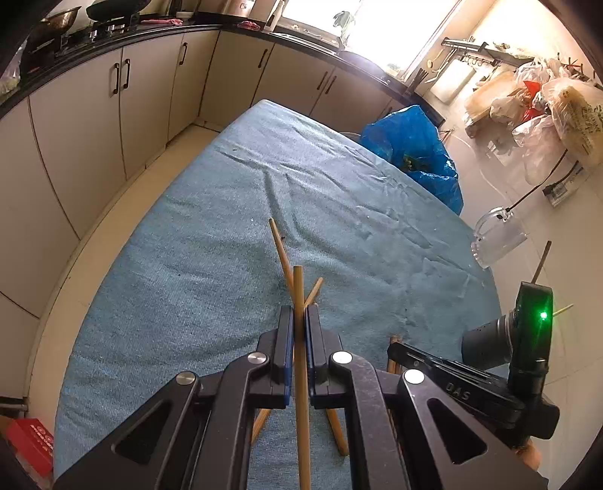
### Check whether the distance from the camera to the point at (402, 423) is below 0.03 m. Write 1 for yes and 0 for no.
0

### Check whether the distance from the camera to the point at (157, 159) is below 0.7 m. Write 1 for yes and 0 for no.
0

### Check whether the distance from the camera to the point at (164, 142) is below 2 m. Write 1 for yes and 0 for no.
1

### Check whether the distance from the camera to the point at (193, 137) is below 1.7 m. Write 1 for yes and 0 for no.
1

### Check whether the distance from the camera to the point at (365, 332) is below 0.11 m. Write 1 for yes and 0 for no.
0

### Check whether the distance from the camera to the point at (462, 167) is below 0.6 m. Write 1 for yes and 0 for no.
0

